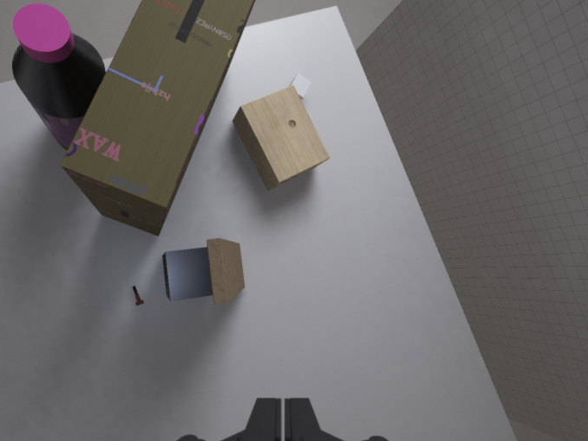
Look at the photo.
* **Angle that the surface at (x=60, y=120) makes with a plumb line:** 0°
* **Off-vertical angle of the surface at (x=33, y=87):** 27°
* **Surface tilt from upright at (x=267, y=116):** 90°
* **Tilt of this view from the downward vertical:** 22°
